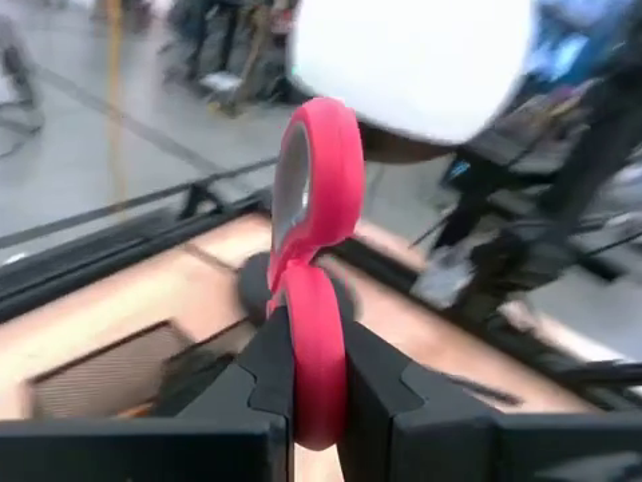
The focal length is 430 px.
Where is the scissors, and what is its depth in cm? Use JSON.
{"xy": [309, 289], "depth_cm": 8.7}
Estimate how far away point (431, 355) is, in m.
0.529
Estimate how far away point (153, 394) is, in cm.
27.9
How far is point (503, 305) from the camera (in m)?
0.593
